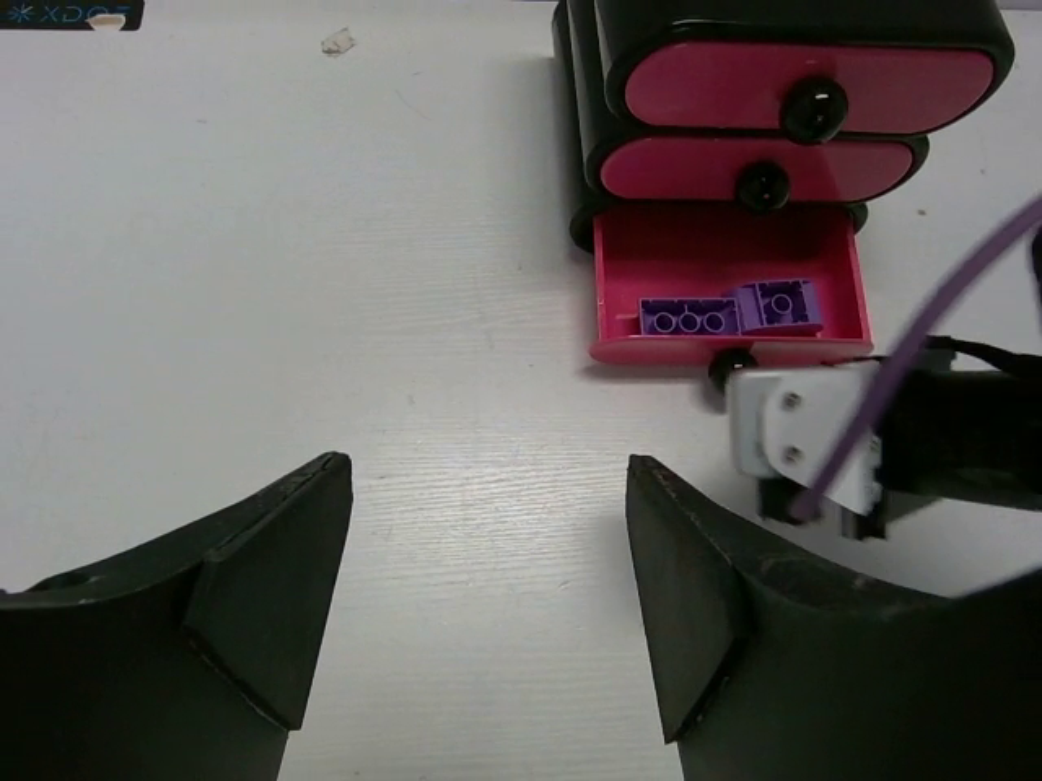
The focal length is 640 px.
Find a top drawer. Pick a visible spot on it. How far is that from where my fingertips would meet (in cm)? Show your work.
Where the fingertips would meet: pixel (485, 468), depth ≈ 14.9 cm
Top drawer: pixel (805, 69), depth ≈ 29.6 cm
Forward = object depth - fingertip depth = 29.6 - 14.9 = 14.7 cm
Right of the fingertips ≈ 14.4 cm
Down from the fingertips ≈ -17.0 cm
Straight-line distance = √(forward² + right² + down²) = √(14.7² + 14.4² + (-17.0)²) = 26.7 cm
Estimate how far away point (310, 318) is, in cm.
41.6
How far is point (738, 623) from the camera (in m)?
0.07
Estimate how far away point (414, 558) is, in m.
0.37
